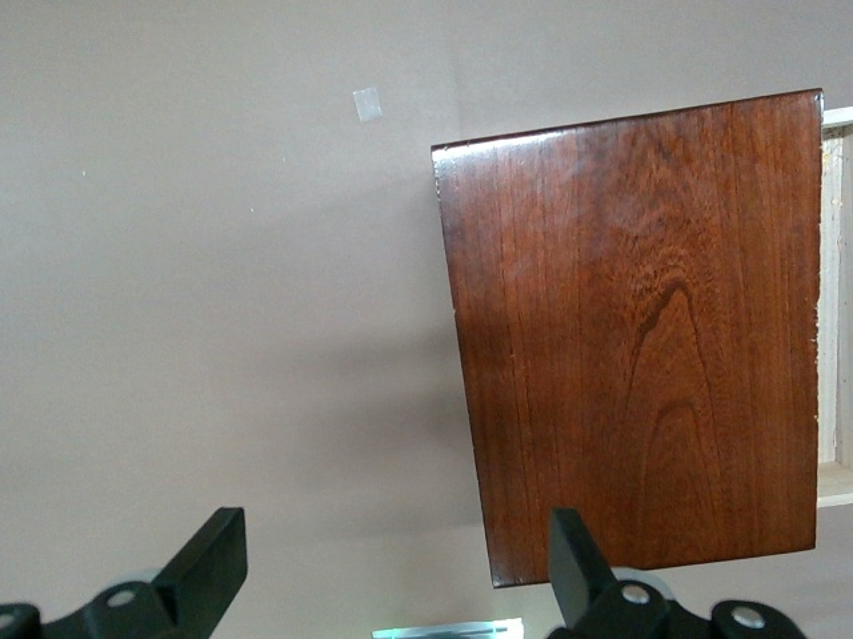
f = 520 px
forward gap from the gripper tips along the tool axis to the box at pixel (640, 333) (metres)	0.206
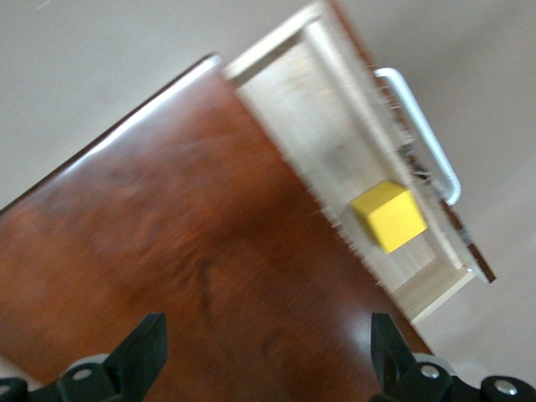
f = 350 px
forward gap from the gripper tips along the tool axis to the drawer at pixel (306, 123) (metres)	0.195
